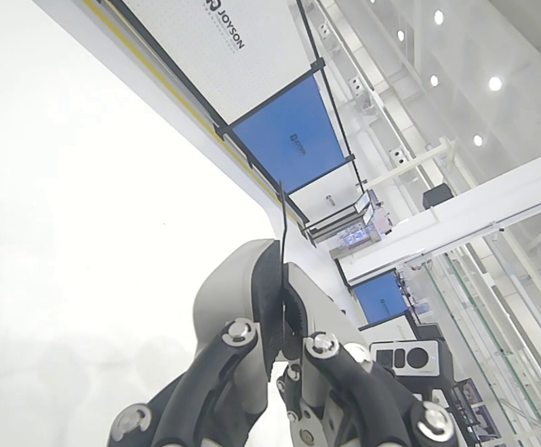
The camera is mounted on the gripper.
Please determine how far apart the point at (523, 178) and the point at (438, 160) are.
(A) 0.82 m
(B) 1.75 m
(B)

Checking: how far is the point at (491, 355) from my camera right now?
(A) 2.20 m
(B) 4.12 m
(B)

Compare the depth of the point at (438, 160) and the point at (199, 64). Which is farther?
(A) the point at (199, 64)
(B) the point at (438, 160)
(B)

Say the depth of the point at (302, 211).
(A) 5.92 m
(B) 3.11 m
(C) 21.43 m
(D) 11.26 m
(B)

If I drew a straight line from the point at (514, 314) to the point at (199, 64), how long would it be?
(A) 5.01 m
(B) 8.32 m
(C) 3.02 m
(A)

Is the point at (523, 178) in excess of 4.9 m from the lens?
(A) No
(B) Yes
(A)

